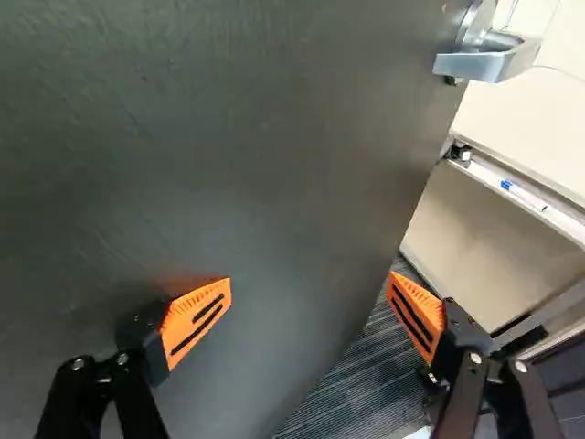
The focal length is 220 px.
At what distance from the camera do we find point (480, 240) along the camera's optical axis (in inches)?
33.58

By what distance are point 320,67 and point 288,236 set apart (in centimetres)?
12.5

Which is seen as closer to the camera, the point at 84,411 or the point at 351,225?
the point at 84,411

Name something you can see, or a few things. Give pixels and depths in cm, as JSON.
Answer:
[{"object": "handle", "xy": [490, 57], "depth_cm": 18.5}]

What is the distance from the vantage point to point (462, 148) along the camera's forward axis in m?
0.717

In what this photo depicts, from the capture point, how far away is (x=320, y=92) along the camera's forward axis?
0.458 feet

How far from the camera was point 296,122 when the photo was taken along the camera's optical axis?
0.138 m

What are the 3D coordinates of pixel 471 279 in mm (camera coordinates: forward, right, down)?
(914, 728, 214)

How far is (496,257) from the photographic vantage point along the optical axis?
0.807 meters

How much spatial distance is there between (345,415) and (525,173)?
94.4cm

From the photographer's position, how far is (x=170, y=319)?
121mm

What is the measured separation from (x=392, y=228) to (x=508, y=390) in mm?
356

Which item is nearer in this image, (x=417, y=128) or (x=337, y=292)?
(x=417, y=128)

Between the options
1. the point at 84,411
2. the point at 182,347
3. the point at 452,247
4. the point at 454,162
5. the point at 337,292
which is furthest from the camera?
the point at 452,247

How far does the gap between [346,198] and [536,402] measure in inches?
7.62

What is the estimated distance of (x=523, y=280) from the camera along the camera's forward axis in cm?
73.5

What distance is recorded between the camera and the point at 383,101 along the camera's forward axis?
196 mm

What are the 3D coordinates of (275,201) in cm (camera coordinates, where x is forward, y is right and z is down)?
(16.1, -1.9, -2.1)
